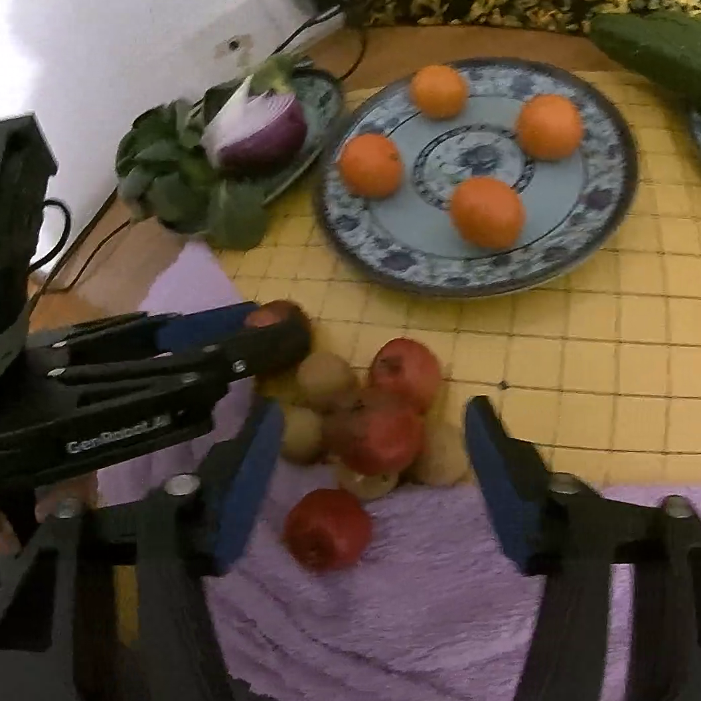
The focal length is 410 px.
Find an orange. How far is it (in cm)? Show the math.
Position in the image: (486, 212)
Opposite edges: (452, 197), (522, 228)
Span in pixels = √((522 - 452)² + (228 - 197)²) = 77 px
True span ≈ 3.3 cm
Distance = focal length · true span / span in pixels = 410 · 3.3 / 77 = 17.6 cm
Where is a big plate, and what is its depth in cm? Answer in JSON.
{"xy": [405, 241], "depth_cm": 20.2}
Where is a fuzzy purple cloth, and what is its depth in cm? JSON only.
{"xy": [427, 628], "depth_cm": 11.0}
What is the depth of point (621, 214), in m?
0.152
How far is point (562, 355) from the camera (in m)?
0.156
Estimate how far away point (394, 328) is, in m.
0.190
